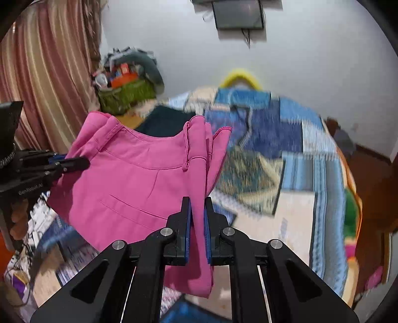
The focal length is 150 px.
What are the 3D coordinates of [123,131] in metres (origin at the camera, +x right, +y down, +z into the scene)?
(-0.103, -0.048, 0.207)

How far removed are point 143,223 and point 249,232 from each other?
20.8cm

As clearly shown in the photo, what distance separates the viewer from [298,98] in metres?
1.06

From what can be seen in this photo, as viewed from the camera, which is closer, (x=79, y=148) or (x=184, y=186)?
(x=184, y=186)

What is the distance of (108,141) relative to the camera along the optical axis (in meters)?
0.19

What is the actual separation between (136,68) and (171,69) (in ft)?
1.23

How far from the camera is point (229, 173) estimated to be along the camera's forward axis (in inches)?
13.97

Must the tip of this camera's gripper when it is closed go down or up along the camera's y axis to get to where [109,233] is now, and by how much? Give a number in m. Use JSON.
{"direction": "down", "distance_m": 0.038}

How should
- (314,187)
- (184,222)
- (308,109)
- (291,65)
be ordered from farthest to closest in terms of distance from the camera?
(291,65) > (308,109) > (314,187) > (184,222)

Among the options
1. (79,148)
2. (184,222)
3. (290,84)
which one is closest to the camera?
(184,222)

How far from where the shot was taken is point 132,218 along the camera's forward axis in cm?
14.5

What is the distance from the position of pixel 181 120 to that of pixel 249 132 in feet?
0.78

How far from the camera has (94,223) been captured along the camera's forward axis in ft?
0.46

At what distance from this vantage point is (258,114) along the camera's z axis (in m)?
0.54

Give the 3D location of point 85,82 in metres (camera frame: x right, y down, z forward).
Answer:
(-1.288, -0.964, 1.284)

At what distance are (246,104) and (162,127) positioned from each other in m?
0.36

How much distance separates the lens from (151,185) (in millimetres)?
165

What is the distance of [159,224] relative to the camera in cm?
13.6

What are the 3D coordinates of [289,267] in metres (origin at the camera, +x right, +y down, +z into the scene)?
(0.044, 0.047, 0.049)

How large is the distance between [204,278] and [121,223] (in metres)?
0.10

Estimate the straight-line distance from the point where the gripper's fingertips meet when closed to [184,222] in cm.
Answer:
4.3

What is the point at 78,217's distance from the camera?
141 mm

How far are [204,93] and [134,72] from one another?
1109 mm

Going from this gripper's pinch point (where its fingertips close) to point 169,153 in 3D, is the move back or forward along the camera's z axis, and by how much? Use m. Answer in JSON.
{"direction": "forward", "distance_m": 0.051}

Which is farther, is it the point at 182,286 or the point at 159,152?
the point at 159,152

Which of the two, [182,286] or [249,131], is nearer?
[182,286]

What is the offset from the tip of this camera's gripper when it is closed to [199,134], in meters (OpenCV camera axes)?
(0.004, -0.067, 0.026)
